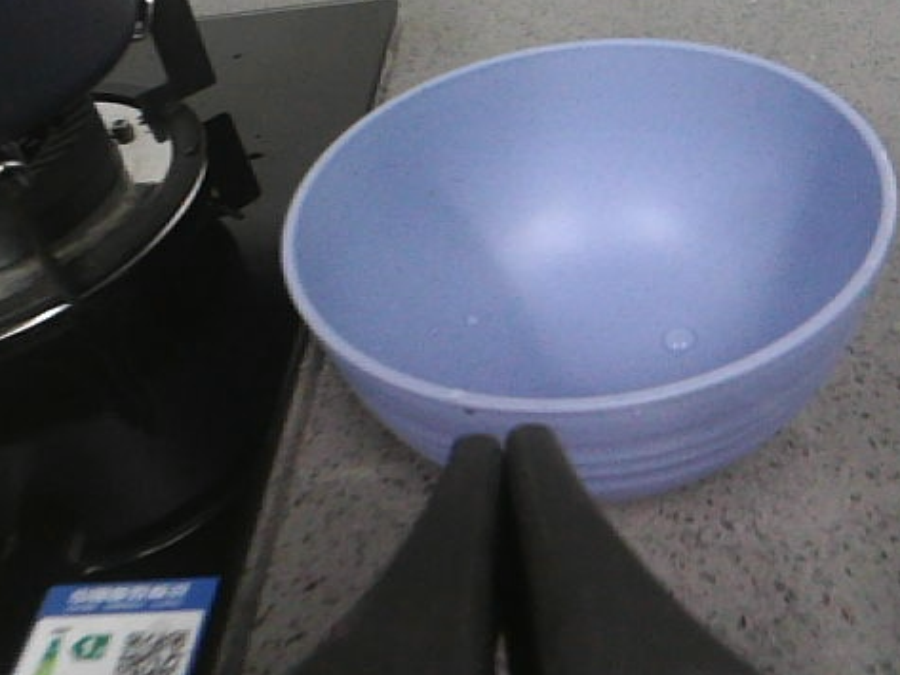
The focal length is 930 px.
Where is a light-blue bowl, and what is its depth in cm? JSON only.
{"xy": [611, 242], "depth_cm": 30.8}
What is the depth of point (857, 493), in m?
0.24
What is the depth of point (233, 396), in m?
0.29
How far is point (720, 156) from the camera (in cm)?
28.3
